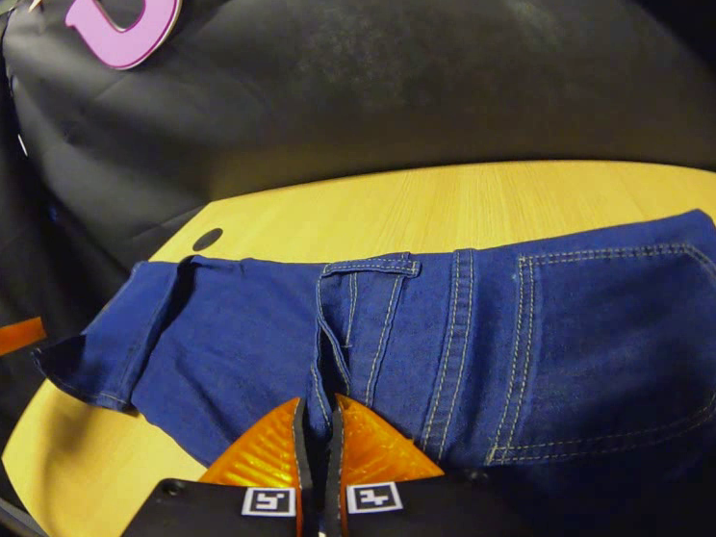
Which is at a greater distance from the camera, the point at 91,347 or the point at 198,201?
Options: the point at 91,347 | the point at 198,201
the point at 198,201
Distance of the point at 199,123 from the lens?
Options: 78.9 cm | 19.9 cm | 39.7 cm | 10.0 cm
39.7 cm
Which is closest to the camera between the point at 238,276 and the point at 368,122?
Options: the point at 368,122 | the point at 238,276
the point at 238,276
